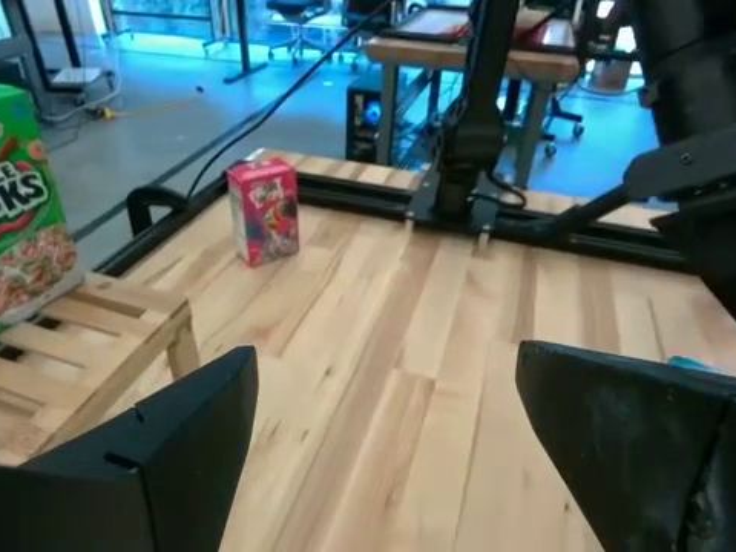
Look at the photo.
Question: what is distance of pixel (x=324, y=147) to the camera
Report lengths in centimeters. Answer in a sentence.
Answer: The camera sees pixel (x=324, y=147) at a depth of 333 centimeters.

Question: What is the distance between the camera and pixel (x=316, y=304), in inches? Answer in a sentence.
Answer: Pixel (x=316, y=304) sits 23 inches from the camera.

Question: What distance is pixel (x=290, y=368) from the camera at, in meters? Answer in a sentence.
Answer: Along the camera's viewing axis, pixel (x=290, y=368) is 0.50 meters out.

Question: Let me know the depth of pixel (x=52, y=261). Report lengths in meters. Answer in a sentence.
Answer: The depth of pixel (x=52, y=261) is 0.28 meters.

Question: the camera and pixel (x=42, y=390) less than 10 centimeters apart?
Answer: no

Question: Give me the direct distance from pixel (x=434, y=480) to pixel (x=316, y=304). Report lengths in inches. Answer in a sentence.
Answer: The distance from pixel (x=434, y=480) to pixel (x=316, y=304) is 10 inches.

